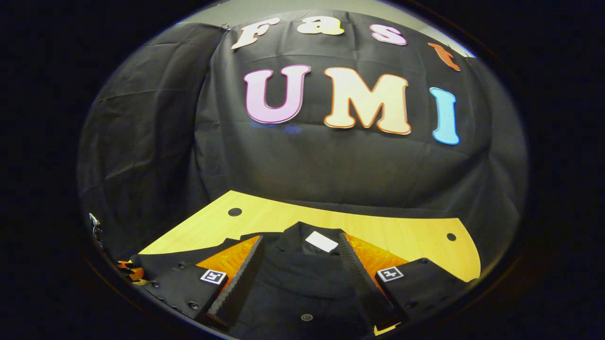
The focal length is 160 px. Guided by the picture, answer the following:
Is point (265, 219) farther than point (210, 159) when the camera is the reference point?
No

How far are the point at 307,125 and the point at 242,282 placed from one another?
23.28 inches

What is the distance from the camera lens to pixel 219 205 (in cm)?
54.3

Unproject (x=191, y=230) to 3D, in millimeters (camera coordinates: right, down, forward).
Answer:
(-337, 162, 386)

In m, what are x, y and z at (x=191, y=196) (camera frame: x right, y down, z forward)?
(-0.698, 0.084, 0.836)

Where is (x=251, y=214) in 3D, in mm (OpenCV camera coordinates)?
(-165, 116, 519)

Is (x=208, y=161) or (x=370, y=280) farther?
(x=208, y=161)

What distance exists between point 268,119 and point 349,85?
36.2 centimetres

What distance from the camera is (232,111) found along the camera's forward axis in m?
0.619

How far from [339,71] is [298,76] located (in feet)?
0.539

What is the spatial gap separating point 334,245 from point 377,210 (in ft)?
1.213

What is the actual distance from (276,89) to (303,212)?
57.1cm

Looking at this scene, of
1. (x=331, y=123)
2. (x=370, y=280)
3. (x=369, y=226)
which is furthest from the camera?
(x=331, y=123)

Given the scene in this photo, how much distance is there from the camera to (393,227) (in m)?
0.441

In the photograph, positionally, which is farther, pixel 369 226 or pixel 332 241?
pixel 369 226

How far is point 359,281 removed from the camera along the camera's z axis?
0.264ft

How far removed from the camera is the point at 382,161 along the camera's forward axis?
21.24 inches

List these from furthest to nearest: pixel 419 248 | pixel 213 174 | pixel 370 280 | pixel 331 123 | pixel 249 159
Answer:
pixel 213 174
pixel 249 159
pixel 331 123
pixel 419 248
pixel 370 280

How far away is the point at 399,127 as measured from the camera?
0.465 meters

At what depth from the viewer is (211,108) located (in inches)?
25.53

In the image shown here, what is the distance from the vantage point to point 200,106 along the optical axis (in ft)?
2.084

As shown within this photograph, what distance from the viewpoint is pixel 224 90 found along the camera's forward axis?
0.583m

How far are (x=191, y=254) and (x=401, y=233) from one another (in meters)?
0.620
